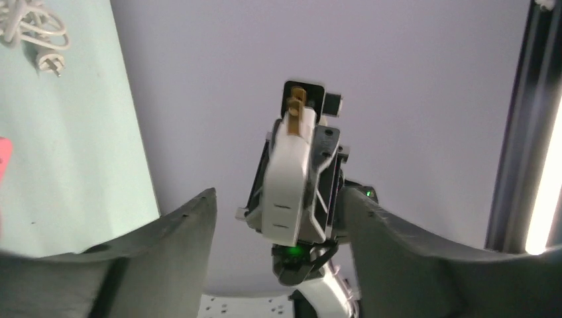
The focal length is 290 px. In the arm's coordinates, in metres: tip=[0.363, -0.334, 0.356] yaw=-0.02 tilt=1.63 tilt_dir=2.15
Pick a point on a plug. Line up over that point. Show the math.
Plug: pixel (50, 59)
Spot straight below the gripper: left of the picture
Gap right in the picture ≈ -0.122 m (as if seen from straight overhead; perspective puts the point's pixel right of the landing spot)
Gap up in the picture ≈ 0.289 m
Picture right, in the arm's axes = (cos(yaw), sin(yaw)) = (cos(-0.02), sin(-0.02)) = (1.000, -0.020)
Picture up, in the arm's axes = (-sin(yaw), cos(yaw)) = (0.020, 1.000)
Move = gap right * picture right + gap up * picture up = -0.122 * (1.000, -0.020) + 0.289 * (0.020, 1.000) = (-0.116, 0.291) m
New position = tip + move = (0.363, -0.334) + (-0.116, 0.291) = (0.247, -0.043) m
Length of the move = sqrt((-0.116)^2 + 0.291^2) = 0.313 m
Lined up to begin with (within 0.02 m)? 0.313 >= 0.02, so no
